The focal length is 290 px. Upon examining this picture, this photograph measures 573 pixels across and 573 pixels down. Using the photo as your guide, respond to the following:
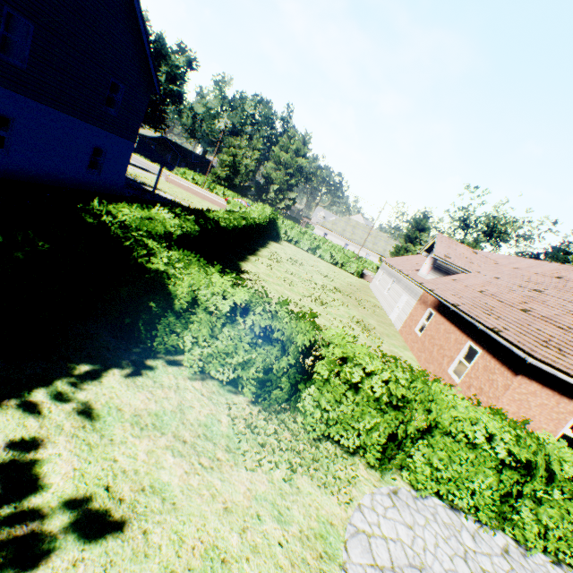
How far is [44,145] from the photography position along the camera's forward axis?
13.3 meters

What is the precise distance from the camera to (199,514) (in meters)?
3.96

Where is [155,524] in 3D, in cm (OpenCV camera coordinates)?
(-167, 302, 364)

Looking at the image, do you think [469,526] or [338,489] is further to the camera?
[469,526]

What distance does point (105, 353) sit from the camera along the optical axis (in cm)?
588

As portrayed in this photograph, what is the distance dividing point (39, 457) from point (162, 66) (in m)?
69.4

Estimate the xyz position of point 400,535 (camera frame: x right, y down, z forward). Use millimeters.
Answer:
(2022, 4416, 5074)

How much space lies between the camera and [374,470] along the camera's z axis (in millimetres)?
6281

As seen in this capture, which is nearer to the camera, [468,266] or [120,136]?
[120,136]

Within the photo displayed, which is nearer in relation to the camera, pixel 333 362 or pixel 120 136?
pixel 333 362

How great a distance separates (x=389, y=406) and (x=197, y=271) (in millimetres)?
4911

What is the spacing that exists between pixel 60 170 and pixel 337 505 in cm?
1846

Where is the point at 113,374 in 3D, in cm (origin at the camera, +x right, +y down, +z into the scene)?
(-331, 169, 548)

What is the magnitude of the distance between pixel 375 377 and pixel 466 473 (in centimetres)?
273

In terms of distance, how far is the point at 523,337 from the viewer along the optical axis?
9.48m

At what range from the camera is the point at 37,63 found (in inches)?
456

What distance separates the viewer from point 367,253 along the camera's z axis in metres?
61.1

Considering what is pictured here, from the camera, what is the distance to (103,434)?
4.37 meters

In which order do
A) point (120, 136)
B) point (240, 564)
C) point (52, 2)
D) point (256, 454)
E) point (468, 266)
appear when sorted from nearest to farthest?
point (240, 564)
point (256, 454)
point (52, 2)
point (120, 136)
point (468, 266)

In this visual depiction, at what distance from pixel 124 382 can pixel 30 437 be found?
1.59m

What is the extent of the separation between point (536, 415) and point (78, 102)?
2264cm

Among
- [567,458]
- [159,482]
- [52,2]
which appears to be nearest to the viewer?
[159,482]

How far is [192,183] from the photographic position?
53.7 metres
